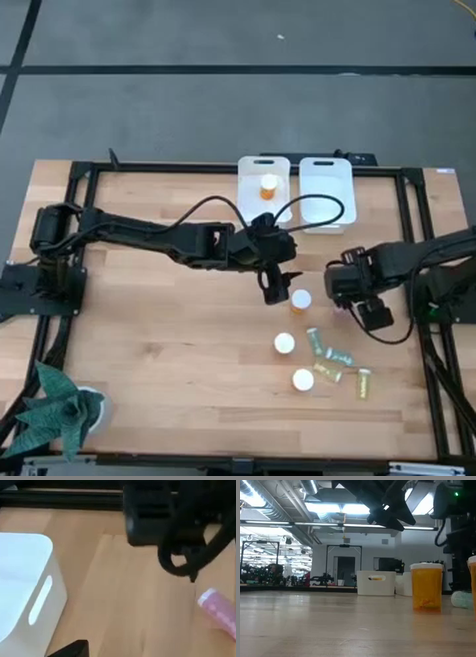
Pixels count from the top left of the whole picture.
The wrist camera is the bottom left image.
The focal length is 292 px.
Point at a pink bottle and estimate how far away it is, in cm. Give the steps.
Position in the image: (222, 614)
Endpoints: (218, 622), (233, 606)
Apparent size = sqrt((233 - 218)^2 + (622 - 606)^2) = 22 px
True size ≈ 2.4 cm
Distance from the camera = focal length * true size / apparent size = 292 * 2.4 / 22 = 31.9 cm
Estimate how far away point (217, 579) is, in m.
0.361
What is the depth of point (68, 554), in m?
0.414
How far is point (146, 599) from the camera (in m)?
0.356
